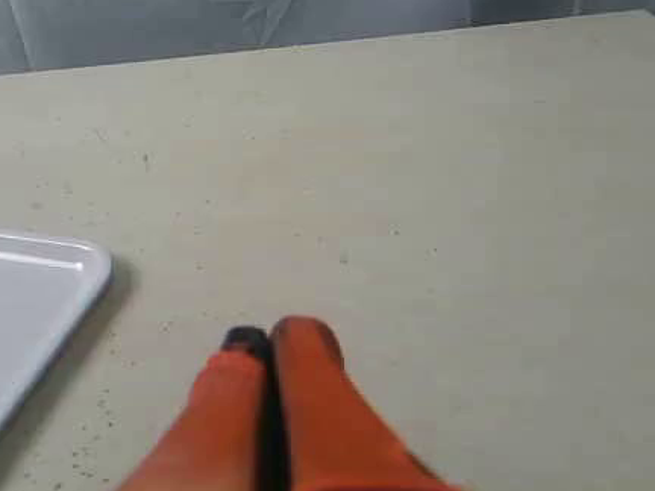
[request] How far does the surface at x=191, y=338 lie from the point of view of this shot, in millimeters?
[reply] Approx. 377 millimeters.
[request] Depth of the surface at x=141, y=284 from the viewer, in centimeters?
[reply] Approx. 41.2 centimeters.
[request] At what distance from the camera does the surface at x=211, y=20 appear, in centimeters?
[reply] Approx. 76.7 centimeters.
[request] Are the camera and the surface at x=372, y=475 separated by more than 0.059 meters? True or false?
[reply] True.
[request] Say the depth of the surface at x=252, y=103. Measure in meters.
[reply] Approx. 0.579 meters.
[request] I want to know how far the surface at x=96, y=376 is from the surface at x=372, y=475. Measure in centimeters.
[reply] Approx. 30.8 centimeters.
